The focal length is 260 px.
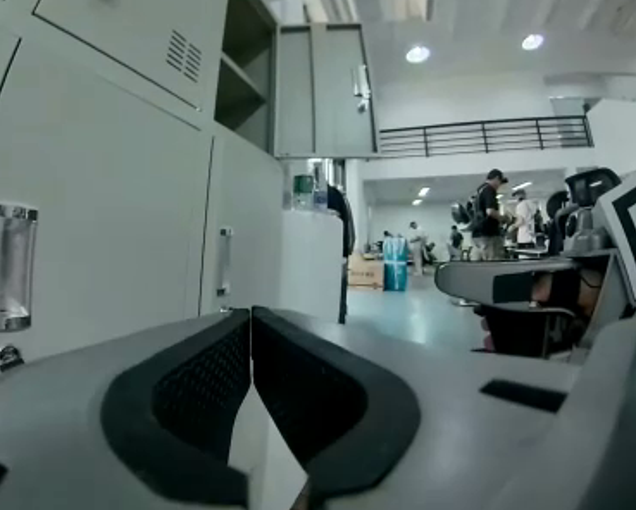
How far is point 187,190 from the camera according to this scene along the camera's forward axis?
0.312 m

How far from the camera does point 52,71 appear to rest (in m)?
0.110

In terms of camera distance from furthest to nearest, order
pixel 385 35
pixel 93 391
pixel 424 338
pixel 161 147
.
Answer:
pixel 385 35, pixel 424 338, pixel 161 147, pixel 93 391

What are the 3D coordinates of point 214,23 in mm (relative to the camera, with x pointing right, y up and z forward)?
(-157, 397, 308)

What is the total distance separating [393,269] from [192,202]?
14.229 feet

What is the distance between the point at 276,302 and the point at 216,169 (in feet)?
1.235

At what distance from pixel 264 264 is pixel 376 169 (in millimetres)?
5497

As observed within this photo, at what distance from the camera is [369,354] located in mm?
88

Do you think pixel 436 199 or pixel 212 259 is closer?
pixel 212 259

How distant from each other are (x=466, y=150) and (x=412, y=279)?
3027 mm

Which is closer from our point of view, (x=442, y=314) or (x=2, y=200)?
(x=2, y=200)

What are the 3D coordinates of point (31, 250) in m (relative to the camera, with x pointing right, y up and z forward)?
(-0.228, -0.014, 0.136)

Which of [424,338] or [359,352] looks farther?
[424,338]

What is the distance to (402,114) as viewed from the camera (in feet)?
17.863

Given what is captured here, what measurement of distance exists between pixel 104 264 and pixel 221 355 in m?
0.214

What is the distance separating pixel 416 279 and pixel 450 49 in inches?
180.44

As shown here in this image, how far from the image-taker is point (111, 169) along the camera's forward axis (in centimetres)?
19.8

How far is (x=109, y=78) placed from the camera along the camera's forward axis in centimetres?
16.8

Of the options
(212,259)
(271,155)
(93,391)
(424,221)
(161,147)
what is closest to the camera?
(93,391)

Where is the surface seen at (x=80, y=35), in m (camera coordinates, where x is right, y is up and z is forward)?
(-0.219, 0.203, 0.120)

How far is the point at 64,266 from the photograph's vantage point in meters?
0.168

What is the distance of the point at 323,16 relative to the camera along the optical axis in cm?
316.1

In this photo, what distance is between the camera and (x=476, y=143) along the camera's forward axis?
5.270 metres
